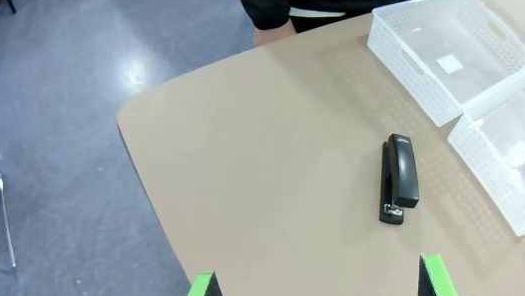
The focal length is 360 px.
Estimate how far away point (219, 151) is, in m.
0.471
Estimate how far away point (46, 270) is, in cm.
114.0
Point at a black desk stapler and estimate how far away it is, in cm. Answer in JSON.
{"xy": [400, 183], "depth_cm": 42.2}
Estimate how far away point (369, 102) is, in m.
0.543
